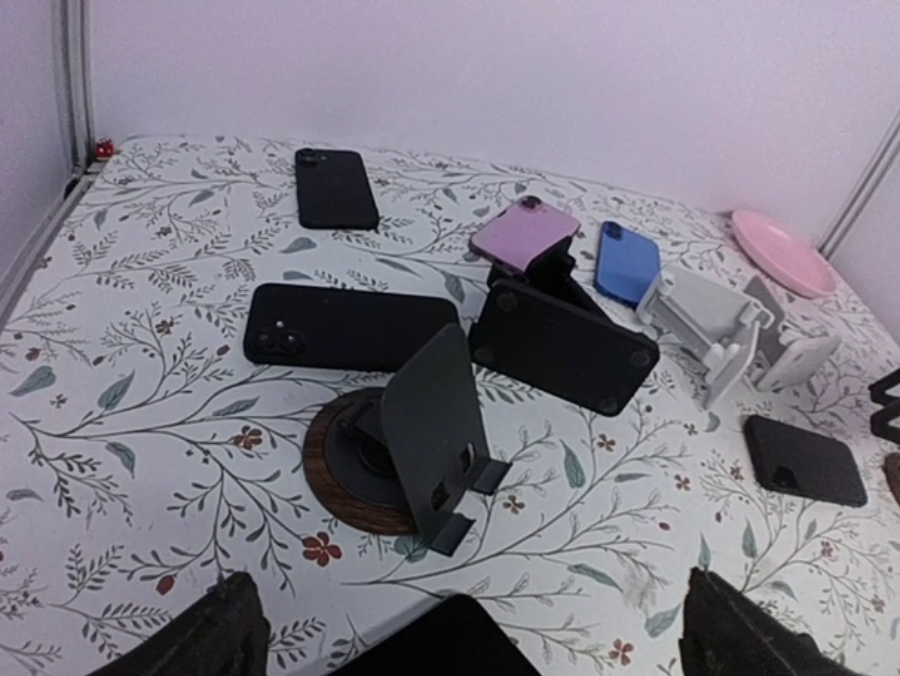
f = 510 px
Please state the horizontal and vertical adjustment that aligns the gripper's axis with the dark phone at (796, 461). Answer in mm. right by 268 millimetres / down by 148 millimetres
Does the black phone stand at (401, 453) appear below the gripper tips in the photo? no
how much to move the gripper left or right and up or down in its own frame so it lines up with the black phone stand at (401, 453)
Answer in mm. left by 30 millimetres / down by 44 millimetres
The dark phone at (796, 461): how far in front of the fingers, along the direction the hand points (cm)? 22 centimetres
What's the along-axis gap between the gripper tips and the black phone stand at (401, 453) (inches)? 4 inches
